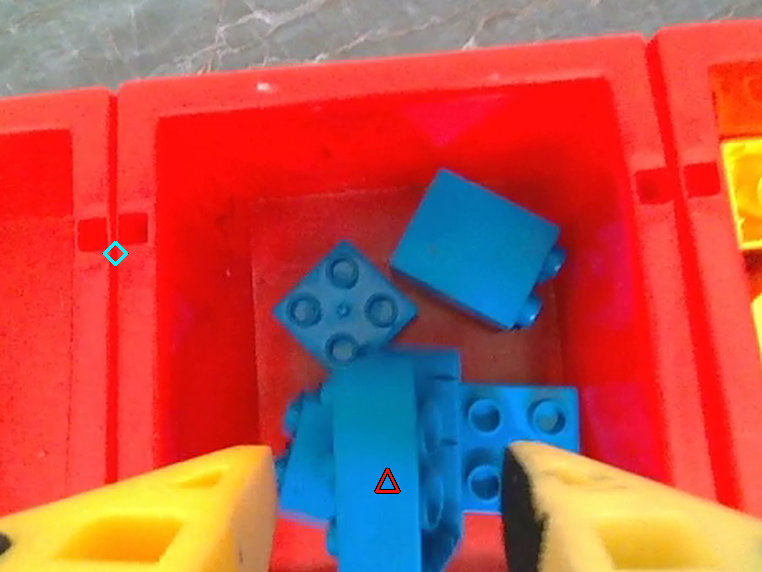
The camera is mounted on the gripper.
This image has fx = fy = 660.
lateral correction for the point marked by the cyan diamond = left
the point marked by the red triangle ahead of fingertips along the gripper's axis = 31 mm
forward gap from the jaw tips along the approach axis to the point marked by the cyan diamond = 56 mm
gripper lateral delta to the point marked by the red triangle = 2 mm to the right
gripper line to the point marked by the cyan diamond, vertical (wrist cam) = 7 mm up
